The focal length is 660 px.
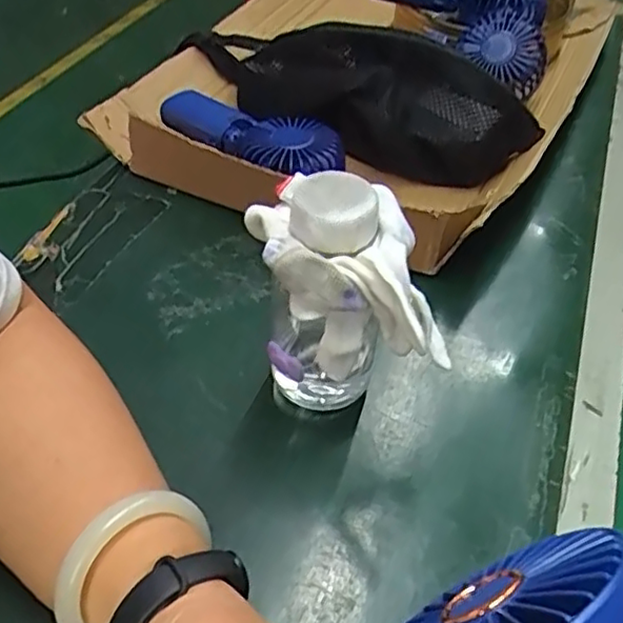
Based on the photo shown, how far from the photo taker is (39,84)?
1800mm

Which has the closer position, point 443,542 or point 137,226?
point 443,542

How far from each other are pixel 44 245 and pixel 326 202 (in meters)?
0.275

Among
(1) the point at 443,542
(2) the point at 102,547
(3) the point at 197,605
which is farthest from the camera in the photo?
(1) the point at 443,542

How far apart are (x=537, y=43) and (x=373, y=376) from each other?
366mm

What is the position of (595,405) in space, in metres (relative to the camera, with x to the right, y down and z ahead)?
(0.183, 0.061, 0.430)

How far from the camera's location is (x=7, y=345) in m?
0.349

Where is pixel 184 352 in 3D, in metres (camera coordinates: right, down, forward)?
(-0.083, 0.027, 0.437)

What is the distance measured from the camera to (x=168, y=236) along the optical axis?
1.661 ft

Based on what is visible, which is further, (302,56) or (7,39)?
(7,39)

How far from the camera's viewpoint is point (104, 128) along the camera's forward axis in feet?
1.834

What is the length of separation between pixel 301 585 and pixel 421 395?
0.470 ft

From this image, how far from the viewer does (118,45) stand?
1.877 meters

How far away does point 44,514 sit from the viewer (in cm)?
29.7

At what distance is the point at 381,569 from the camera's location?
355mm

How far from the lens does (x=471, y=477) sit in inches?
15.16

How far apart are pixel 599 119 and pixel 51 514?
59.2 centimetres

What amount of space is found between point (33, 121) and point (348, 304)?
1805 mm

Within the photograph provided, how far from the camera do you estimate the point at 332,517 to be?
375 mm

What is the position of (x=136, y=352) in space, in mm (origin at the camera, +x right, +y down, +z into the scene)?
(-113, 26, 429)

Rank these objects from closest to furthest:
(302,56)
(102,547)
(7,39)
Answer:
(102,547)
(302,56)
(7,39)

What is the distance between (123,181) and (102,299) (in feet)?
0.438

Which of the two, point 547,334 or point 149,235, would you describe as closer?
point 547,334
